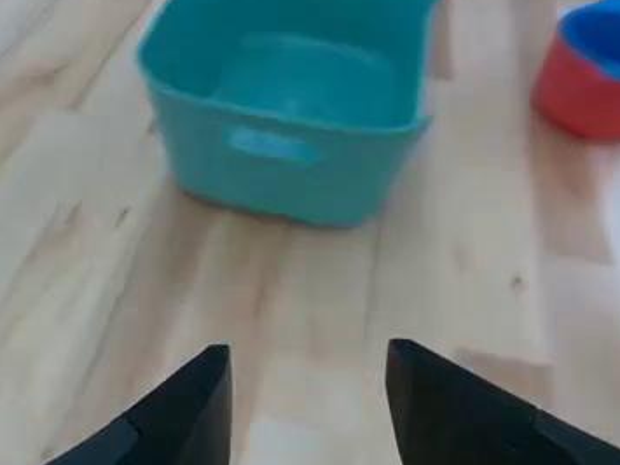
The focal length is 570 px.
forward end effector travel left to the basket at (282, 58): 34.0 cm
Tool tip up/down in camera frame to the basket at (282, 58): up
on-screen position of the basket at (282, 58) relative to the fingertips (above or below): above
